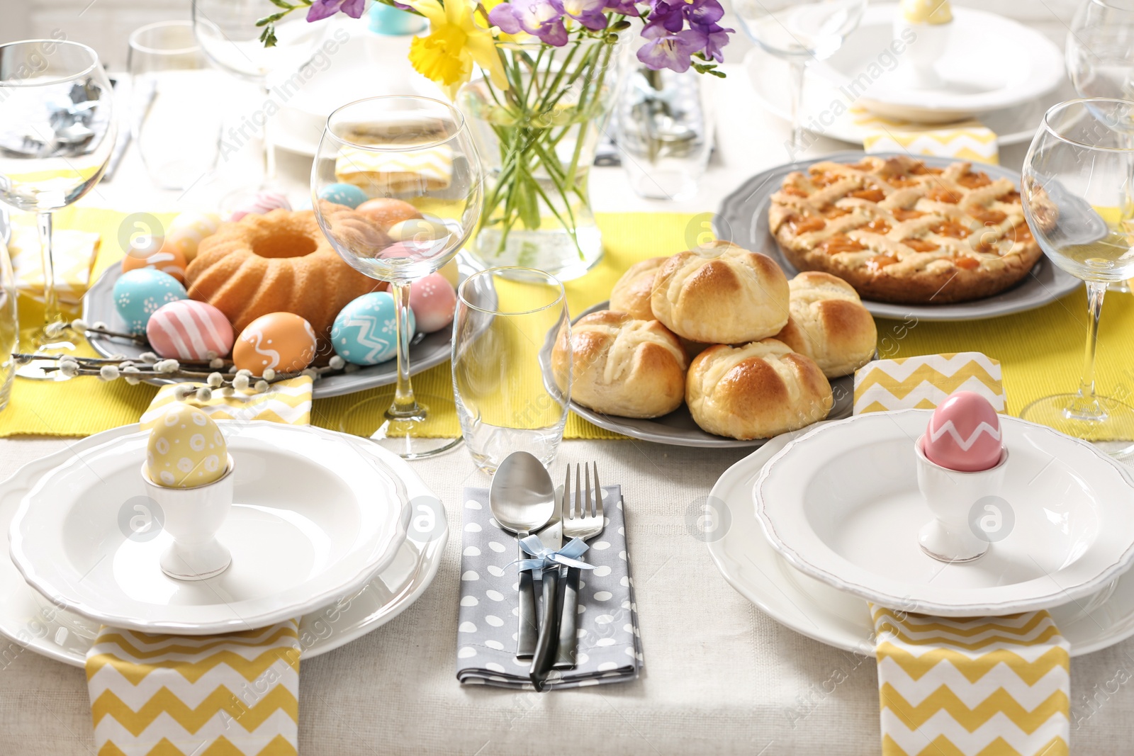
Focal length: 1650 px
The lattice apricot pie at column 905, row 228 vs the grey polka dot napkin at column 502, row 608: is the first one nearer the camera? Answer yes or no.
no
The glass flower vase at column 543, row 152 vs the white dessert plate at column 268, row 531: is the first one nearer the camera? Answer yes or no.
no
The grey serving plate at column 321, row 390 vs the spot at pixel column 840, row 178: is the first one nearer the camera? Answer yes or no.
yes
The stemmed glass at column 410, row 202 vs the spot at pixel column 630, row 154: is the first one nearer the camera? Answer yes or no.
yes
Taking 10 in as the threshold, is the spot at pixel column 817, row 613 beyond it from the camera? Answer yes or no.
yes
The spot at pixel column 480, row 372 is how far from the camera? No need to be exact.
around 101 cm
